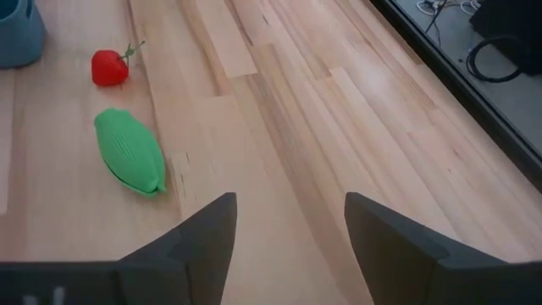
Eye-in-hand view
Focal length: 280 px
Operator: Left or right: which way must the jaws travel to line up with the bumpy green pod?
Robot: left
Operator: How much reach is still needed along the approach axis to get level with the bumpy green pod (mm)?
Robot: 128 millimetres
